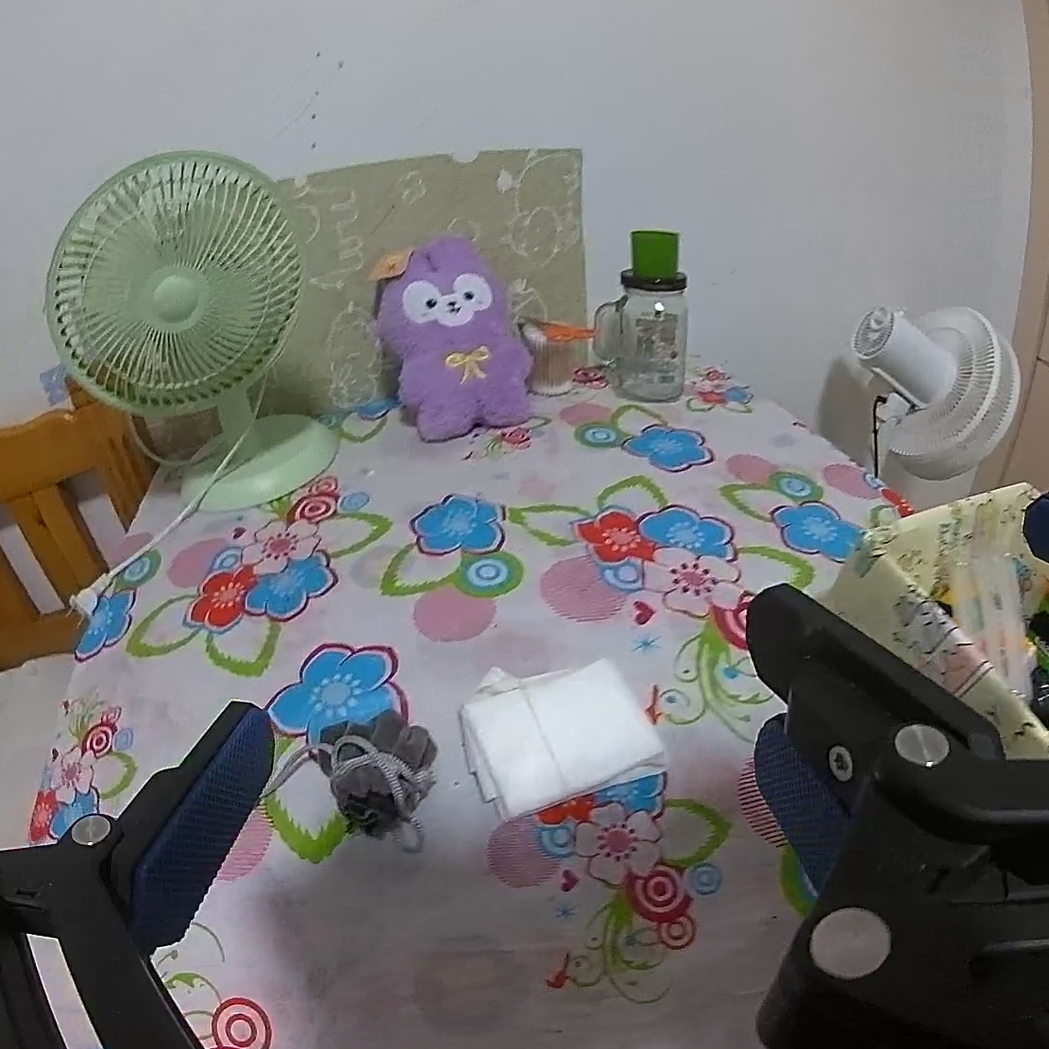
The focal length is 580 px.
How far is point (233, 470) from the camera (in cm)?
52.2
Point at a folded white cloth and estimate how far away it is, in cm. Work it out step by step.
Position in the image: (560, 737)
Opposite edges: (465, 757), (639, 700)
Size in pixels = sqrt((639 - 465)^2 + (757 - 700)^2) = 183 px
Real size: about 9.2 cm
Distance from the camera = focal length * real size / size in pixels = 580 * 9.2 / 183 = 29.2 cm
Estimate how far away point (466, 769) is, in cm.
28.3
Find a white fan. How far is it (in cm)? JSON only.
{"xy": [933, 393], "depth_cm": 68.0}
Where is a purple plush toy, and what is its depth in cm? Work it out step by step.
Position in the image: (455, 337)
Opposite edges: (395, 356), (513, 320)
Size in pixels = sqrt((513 - 395)^2 + (356 - 320)^2) = 123 px
Real size: about 12.7 cm
Distance from the camera = focal length * real size / size in pixels = 580 * 12.7 / 123 = 59.9 cm
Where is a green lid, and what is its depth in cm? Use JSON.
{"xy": [654, 255], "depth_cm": 53.7}
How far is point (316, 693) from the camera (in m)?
0.322
